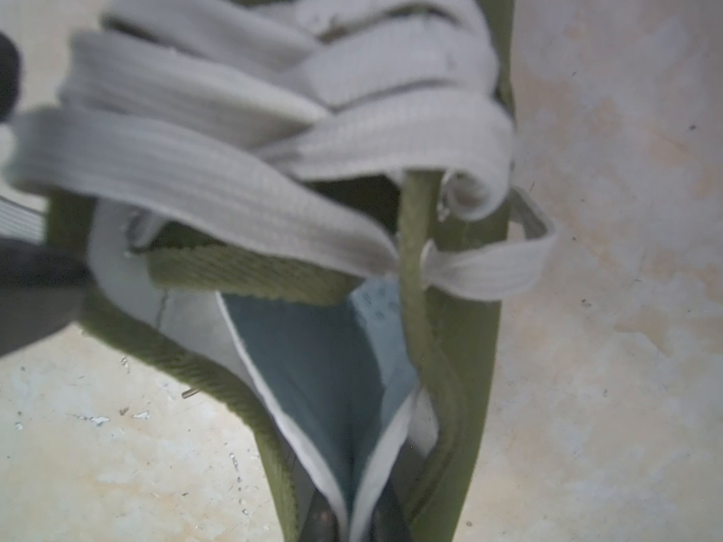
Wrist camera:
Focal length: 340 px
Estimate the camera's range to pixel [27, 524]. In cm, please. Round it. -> 18 centimetres
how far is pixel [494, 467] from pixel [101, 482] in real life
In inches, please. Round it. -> 8 inches
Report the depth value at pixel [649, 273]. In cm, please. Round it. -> 14 centimetres
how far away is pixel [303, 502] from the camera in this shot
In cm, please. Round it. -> 8 centimetres
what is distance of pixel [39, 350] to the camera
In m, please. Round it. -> 0.16 metres
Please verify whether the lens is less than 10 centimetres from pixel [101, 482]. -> nope
